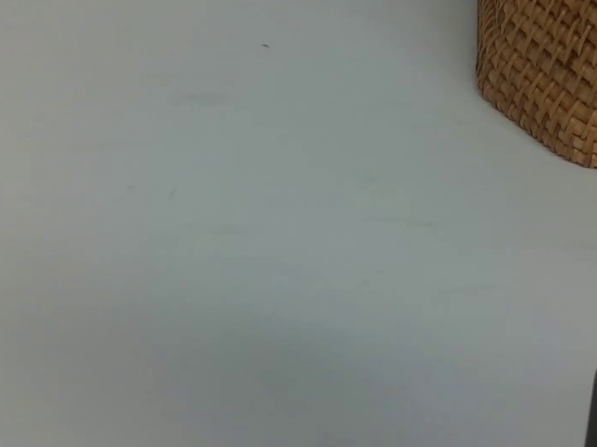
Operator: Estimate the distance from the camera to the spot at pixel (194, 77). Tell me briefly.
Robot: 322 millimetres or so.
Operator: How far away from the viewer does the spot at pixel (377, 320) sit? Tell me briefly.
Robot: 246 millimetres, roughly.
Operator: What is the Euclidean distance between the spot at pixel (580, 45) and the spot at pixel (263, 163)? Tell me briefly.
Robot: Roughly 129 millimetres in a straight line.
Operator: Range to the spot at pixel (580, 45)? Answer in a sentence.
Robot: I'd say 285 millimetres.
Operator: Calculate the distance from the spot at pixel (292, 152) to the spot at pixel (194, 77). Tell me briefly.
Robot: Roughly 57 millimetres.
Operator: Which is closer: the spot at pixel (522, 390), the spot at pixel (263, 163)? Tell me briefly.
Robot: Should be the spot at pixel (522, 390).
